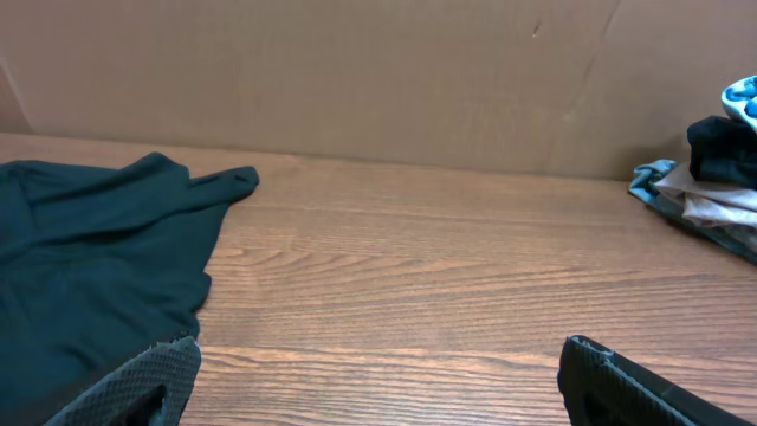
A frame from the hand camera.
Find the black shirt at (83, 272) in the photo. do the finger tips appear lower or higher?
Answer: lower
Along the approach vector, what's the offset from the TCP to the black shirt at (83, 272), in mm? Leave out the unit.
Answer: 182
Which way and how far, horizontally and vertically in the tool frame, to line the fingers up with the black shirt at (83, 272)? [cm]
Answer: 23.8 to the left / 10.5 down
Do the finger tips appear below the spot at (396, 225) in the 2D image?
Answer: yes
